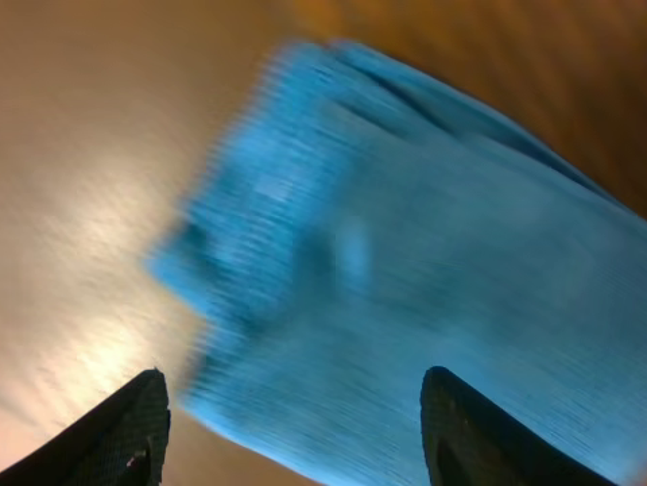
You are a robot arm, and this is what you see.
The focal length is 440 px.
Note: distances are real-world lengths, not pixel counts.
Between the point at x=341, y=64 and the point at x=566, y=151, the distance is 81 mm.
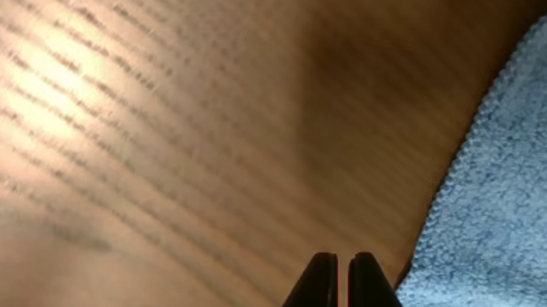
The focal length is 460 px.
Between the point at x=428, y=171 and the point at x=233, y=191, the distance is 61 mm.
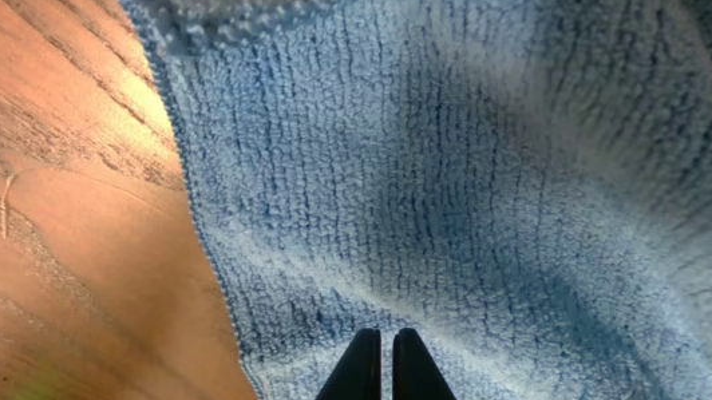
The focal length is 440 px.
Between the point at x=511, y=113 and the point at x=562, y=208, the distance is 33 mm.
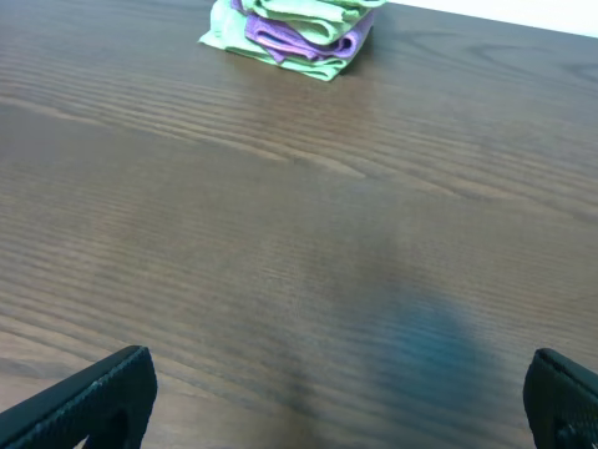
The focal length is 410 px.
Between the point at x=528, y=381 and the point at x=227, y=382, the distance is 159 mm.
